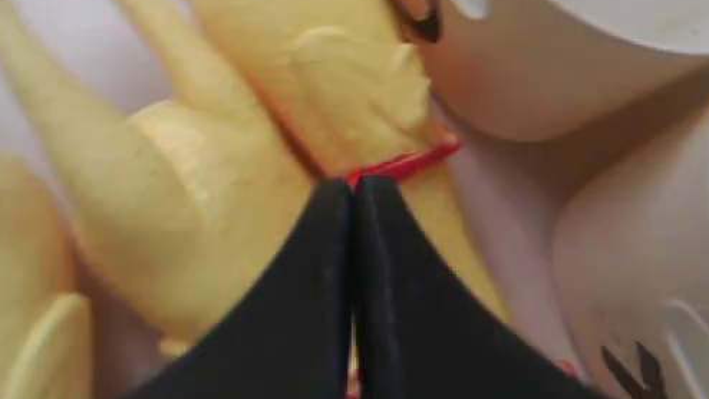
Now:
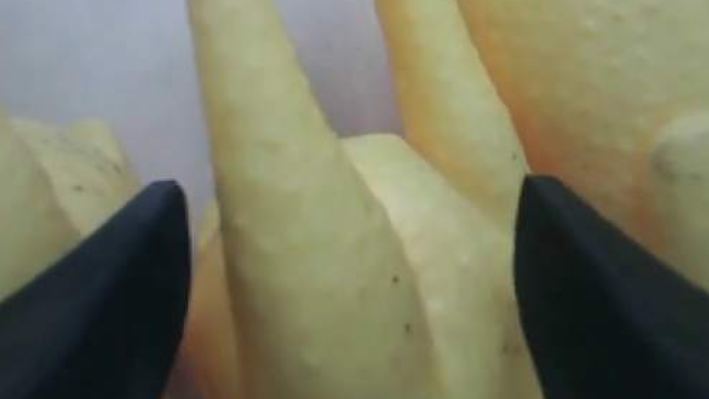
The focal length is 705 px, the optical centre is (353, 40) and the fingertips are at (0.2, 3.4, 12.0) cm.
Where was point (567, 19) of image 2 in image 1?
[235, 3]
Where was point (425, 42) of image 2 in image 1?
[163, 40]
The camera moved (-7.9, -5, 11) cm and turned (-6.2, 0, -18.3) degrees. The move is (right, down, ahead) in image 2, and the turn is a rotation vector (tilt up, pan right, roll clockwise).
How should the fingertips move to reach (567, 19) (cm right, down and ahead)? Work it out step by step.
In image 1: (235, 3)
Lens distortion: small
With the camera's turn undone = (235, 3) rotated by (6.2, 0, 18.3) degrees = (263, -109)
Parallax in x = 263 - 567 = -304 px
Pixels from centre = 263 - 353 = -90 px
Depth = (focal length × move right - pixels from centre × move ahead) / parallax = (705 × (-7.9) - (-90) × 11) / (-304) = (-5569.5 - (-990)) / (-304) = -4579.5 / (-304) = 15.1 cm
Right of the camera = (x - centre x) × depth / focal length = (567 - 353) × 15.1 / 705 = 4.6 cm
Down from the camera = (y - centre y) × depth / focal length = (19 - 40) × 15.1 / 705 = -0.4 cm
Offset = (right, down, depth) - fingertips = (4.6, -0.4, 15.1) - (0.2, 3.4, 12.0) = (4.4, -3.8, 3.1) cm
Is that point where the fingertips would close? no
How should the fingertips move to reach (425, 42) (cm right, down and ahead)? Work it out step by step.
In image 1: (163, 40)
Lens distortion: small
With the camera's turn undone = (163, 40) rotated by (6.2, 0, 18.3) degrees = (183, -96)
Parallax in x = 183 - 425 = -242 px
Pixels from centre = 183 - 353 = -170 px
Depth = (focal length × move right - pixels from centre × move ahead) / parallax = (705 × (-7.9) - (-170) × 11) / (-242) = (-5569.5 - (-1870)) / (-242) = -3699.5 / (-242) = 15.3 cm
Right of the camera = (x - centre x) × depth / focal length = (425 - 353) × 15.3 / 705 = 1.6 cm
Down from the camera = (y - centre y) × depth / focal length = (42 - 40) × 15.3 / 705 = 0.0 cm
Offset = (right, down, depth) - fingertips = (1.6, 0.0, 15.3) - (0.2, 3.4, 12.0) = (1.4, -3.4, 3.3) cm
Is that point where the fingertips would close? no
